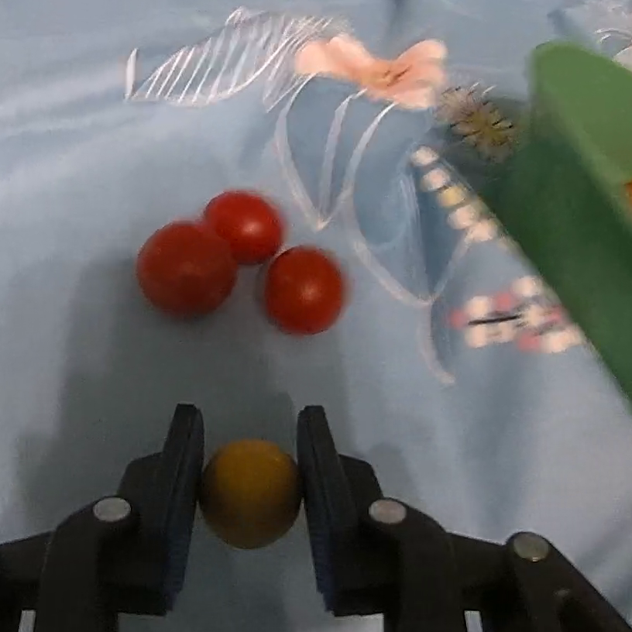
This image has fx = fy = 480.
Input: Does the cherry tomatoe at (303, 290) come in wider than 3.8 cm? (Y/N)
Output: N.
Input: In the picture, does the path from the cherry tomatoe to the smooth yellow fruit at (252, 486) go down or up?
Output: Down.
